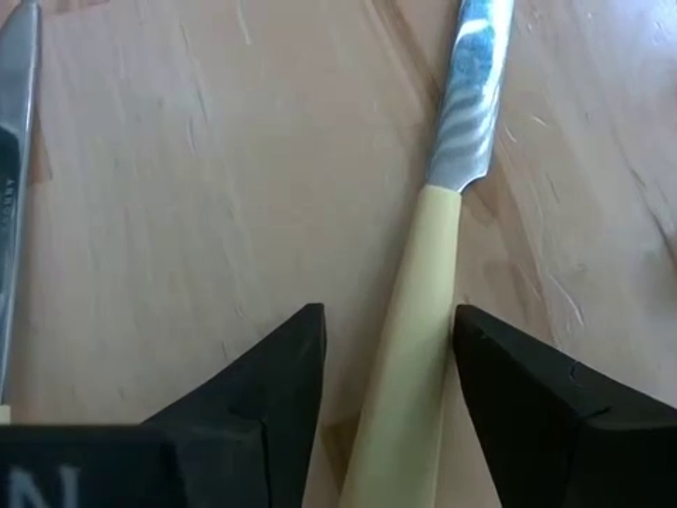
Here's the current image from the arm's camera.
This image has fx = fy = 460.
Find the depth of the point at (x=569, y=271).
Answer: 105 millimetres
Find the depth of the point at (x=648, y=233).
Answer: 107 millimetres
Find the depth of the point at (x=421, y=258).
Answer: 98 millimetres
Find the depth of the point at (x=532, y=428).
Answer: 71 millimetres
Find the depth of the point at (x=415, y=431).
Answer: 90 millimetres
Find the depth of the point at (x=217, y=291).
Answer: 100 millimetres
